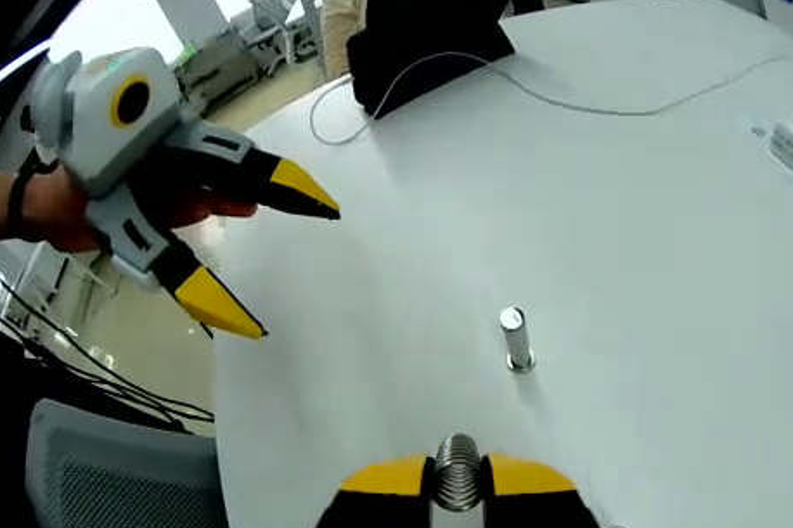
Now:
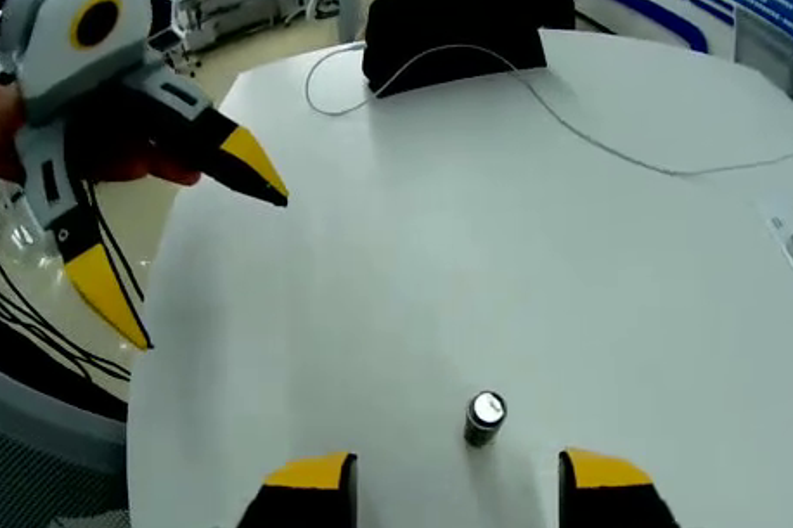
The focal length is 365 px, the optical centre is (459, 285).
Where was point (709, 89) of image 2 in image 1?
[670, 28]
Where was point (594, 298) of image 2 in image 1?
[596, 232]
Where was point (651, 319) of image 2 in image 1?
[650, 237]
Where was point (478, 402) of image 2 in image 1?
[502, 316]
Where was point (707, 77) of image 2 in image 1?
[663, 17]
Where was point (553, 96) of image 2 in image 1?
[527, 77]
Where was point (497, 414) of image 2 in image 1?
[518, 323]
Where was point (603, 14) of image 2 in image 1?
out of view
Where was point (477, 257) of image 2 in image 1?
[490, 223]
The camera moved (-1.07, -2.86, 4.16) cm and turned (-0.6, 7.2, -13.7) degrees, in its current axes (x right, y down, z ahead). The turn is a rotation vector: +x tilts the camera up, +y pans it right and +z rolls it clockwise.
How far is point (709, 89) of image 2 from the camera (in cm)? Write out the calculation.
Same point in image 1: (670, 28)
Lens distortion: too large to triangulate
Estimated depth ≈ 43.1 cm
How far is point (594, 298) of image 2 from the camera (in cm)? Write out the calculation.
Same point in image 1: (596, 232)
Lens distortion: too large to triangulate
Estimated depth ≈ 21.9 cm
